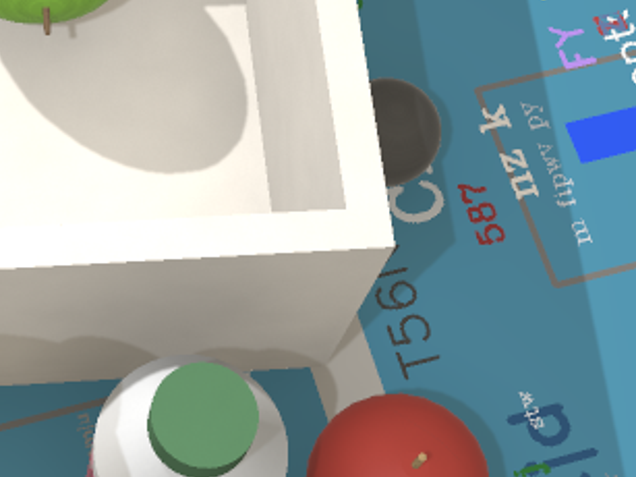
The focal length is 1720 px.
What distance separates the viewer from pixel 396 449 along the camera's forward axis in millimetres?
559

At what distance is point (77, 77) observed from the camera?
0.64 m

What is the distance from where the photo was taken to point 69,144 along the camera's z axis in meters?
0.63

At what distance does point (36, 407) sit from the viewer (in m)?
0.60
